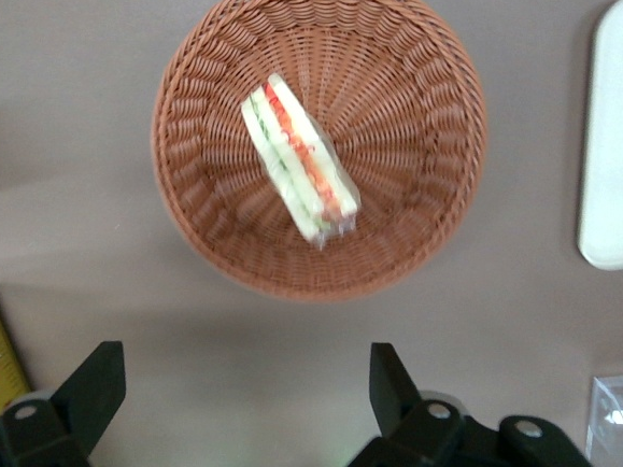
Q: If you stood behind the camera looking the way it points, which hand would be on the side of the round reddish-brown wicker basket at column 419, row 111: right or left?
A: Right.
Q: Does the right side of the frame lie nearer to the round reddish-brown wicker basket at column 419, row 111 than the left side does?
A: Yes.
